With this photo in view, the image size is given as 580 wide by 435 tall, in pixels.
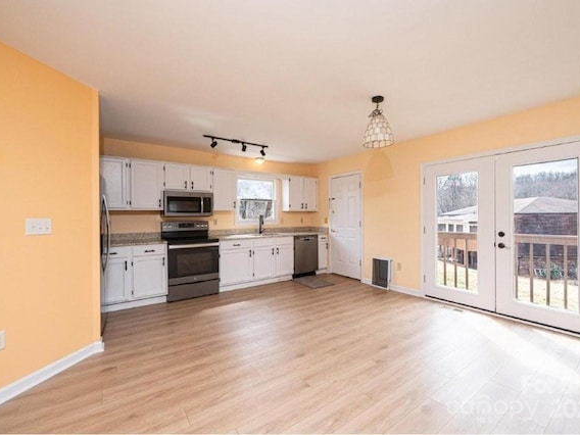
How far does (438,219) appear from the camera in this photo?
3.90 metres

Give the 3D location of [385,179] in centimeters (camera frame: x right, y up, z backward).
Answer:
(171, 68, -467)

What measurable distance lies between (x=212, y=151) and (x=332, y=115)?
2.68m

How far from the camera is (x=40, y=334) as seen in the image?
223cm

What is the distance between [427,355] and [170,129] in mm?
4134

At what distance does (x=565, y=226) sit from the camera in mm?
2765

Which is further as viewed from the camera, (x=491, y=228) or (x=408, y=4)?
(x=491, y=228)

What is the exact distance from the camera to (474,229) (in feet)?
11.5

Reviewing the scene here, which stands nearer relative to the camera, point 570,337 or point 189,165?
point 570,337

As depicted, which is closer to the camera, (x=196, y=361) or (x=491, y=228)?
(x=196, y=361)

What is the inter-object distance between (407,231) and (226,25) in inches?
148

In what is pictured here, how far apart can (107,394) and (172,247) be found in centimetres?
235

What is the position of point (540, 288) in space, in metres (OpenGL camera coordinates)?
(2.92, -0.83, -2.98)

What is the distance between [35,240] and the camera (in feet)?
7.23

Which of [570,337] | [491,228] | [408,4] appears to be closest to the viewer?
[408,4]

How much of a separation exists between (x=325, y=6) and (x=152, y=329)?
11.4 feet

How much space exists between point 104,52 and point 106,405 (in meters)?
2.56

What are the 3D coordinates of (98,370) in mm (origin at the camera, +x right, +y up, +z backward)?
(-1611, -1292, -2321)

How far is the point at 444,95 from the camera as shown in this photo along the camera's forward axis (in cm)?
269

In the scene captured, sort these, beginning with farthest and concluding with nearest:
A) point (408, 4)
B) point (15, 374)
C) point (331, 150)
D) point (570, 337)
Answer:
point (331, 150), point (570, 337), point (15, 374), point (408, 4)

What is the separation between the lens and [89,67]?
2306 millimetres

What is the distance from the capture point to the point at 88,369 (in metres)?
2.34

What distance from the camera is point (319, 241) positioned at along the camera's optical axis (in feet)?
19.0
